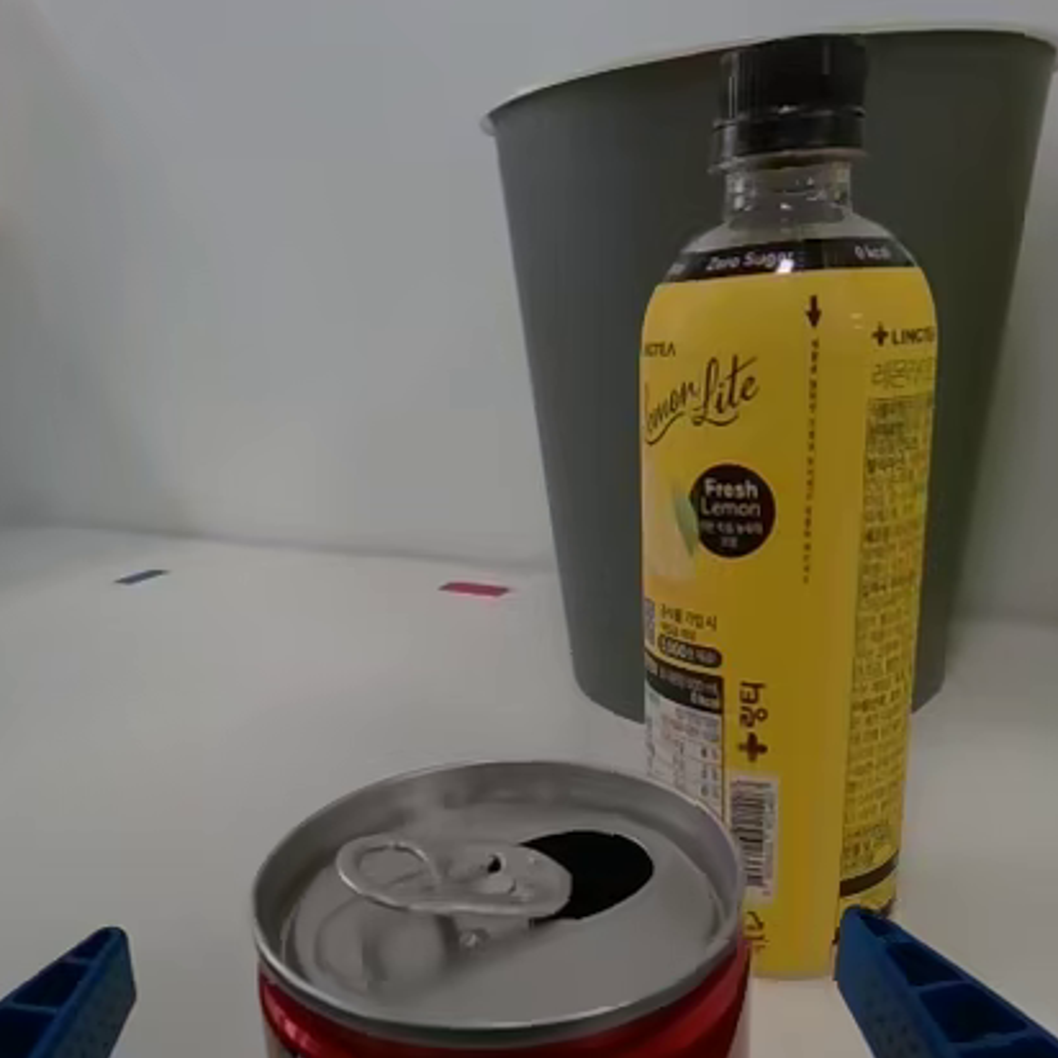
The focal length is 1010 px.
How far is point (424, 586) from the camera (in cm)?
61.7
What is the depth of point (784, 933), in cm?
24.0
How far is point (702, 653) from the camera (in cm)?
22.6
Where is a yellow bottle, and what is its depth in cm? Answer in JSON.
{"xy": [787, 386], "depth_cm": 19.9}
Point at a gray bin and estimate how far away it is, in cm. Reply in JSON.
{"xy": [594, 199], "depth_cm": 32.9}
